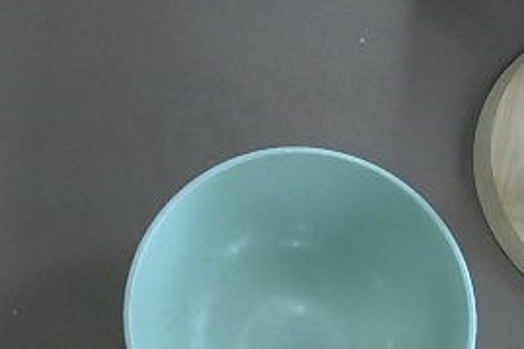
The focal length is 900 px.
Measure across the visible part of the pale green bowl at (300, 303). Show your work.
Actual span ≈ 13.3 cm
Opposite edges: (125, 319), (474, 319)
Apparent span = 474 - 125 = 349 px
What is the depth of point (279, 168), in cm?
36.2
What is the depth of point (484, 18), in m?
0.45
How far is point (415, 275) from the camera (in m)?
0.37
